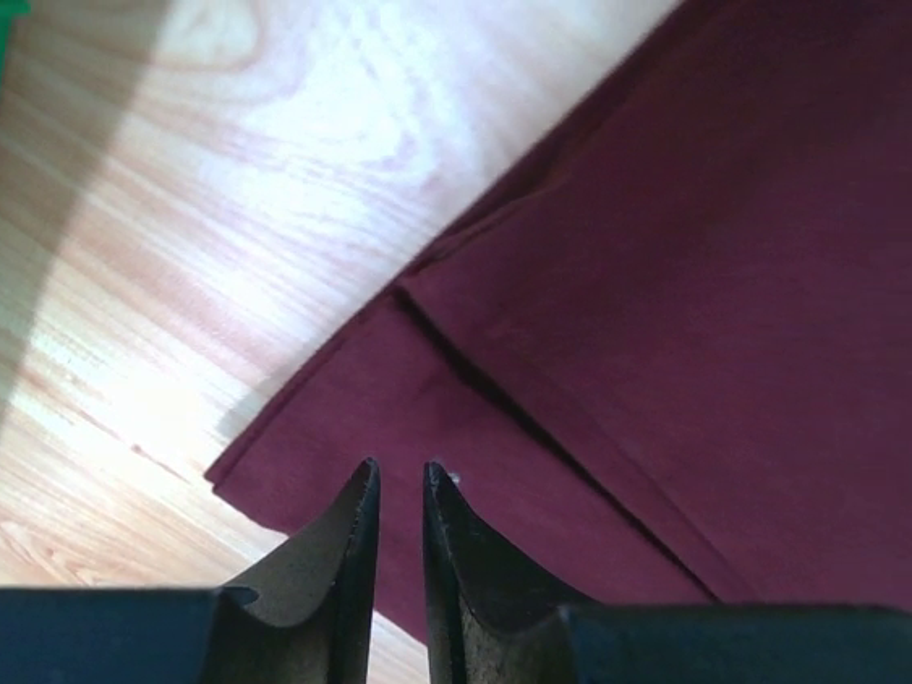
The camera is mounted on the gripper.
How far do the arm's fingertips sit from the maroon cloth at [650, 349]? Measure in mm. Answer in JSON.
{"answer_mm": 64}

